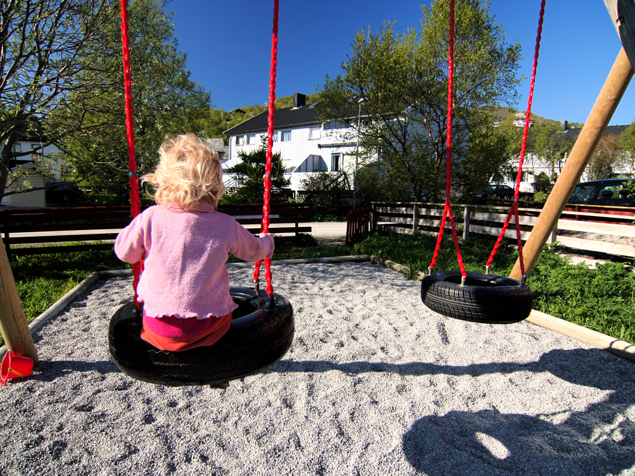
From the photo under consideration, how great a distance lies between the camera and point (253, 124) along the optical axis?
36.9 metres

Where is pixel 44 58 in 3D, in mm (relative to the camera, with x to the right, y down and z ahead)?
(-4456, -2929, 6134)

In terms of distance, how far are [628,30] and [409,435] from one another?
290cm

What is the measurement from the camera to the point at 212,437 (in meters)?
2.31

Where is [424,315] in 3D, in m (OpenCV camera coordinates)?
(1.26, 0.91, 4.48)

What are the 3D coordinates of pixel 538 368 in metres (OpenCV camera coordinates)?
(1.90, 1.11, 3.27)

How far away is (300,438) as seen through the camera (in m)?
2.32

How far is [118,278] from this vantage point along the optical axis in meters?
6.17

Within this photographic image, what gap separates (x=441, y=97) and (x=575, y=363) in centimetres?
984

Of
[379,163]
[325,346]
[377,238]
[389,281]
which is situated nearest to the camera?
[325,346]

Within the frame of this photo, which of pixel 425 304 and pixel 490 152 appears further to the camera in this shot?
pixel 490 152

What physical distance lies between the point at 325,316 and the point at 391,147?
898 cm

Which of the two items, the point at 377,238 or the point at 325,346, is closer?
the point at 325,346

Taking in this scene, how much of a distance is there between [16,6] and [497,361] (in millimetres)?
7933

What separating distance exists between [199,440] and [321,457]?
0.75 meters

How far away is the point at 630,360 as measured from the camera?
11.1 ft

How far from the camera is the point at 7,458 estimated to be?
6.83ft

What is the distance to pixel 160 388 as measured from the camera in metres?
2.88

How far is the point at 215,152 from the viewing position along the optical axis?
65.4 inches

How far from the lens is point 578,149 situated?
3670 millimetres

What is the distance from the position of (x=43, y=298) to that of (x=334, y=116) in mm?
10215

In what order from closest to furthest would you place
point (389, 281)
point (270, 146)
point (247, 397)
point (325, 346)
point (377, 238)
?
1. point (270, 146)
2. point (247, 397)
3. point (325, 346)
4. point (389, 281)
5. point (377, 238)
